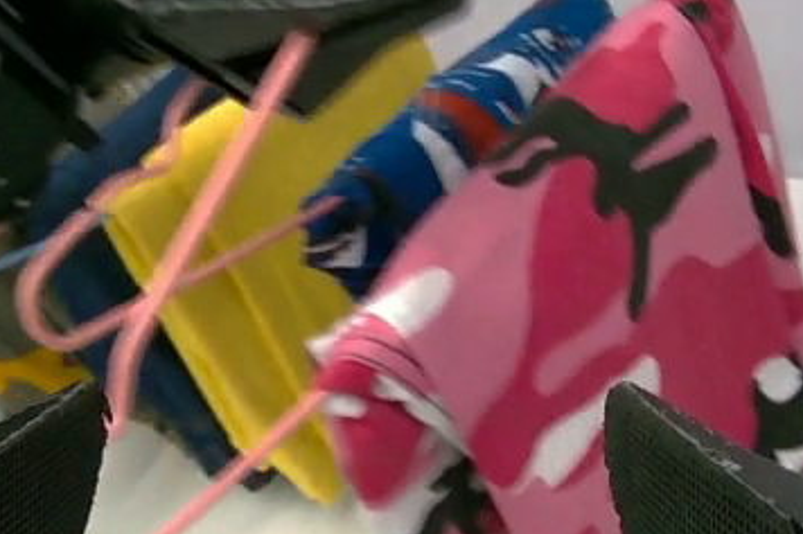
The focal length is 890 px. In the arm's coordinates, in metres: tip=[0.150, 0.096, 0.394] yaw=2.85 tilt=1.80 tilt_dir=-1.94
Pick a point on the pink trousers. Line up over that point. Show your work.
Pink trousers: pixel (619, 294)
Spot straight below the gripper: below the image
Gap right in the image ≈ 0.061 m
Gap up in the image ≈ 0.160 m
Image right, in the arm's axes = (cos(yaw), sin(yaw)) = (cos(2.85), sin(2.85)) = (-0.958, 0.287)
Image up, in the arm's axes = (-sin(yaw), cos(yaw)) = (-0.287, -0.958)
Move = gap right × image right + gap up × image up = 0.061 × (-0.958, 0.287) + 0.160 × (-0.287, -0.958) = (-0.104, -0.136) m
Goal = tip + move = (0.150, 0.096) + (-0.104, -0.136) = (0.046, -0.040) m
Length of the move = √((-0.104)² + (-0.136)²) = 0.171 m
Lined up already (within 0.02 m)? 0.171 ≥ 0.02, so no
